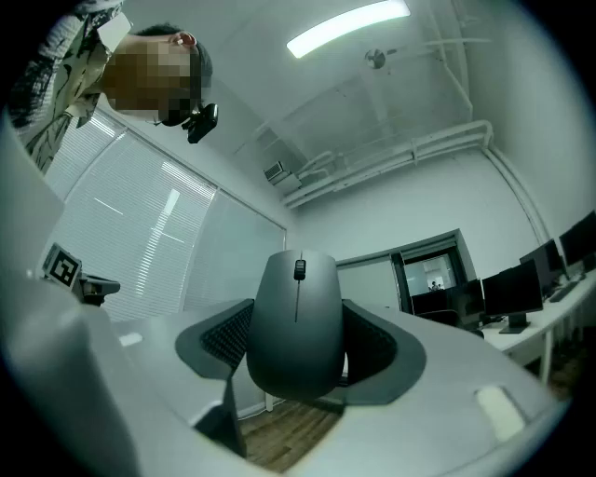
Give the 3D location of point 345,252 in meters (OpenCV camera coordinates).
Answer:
(0.590, 0.229, 1.741)

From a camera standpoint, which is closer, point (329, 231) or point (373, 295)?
point (373, 295)

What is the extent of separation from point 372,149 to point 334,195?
960mm

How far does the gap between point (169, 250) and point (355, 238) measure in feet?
6.377

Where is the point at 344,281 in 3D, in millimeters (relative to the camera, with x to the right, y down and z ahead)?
(590, 611, 1739)

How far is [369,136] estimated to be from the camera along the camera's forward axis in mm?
1778

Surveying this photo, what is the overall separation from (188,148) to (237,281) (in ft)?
4.948

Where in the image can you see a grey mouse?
(298, 322)

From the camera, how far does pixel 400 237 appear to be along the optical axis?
138.9 centimetres

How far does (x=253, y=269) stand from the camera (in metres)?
1.520

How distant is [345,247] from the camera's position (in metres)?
1.769

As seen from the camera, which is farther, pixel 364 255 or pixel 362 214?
pixel 362 214

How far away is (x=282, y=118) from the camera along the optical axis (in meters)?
1.754

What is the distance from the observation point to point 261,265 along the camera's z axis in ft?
5.327

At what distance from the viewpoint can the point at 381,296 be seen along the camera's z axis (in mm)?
1398

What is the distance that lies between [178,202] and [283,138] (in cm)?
183.5

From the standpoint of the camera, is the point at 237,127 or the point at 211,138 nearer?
the point at 211,138

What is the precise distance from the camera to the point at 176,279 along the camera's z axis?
33.99 inches
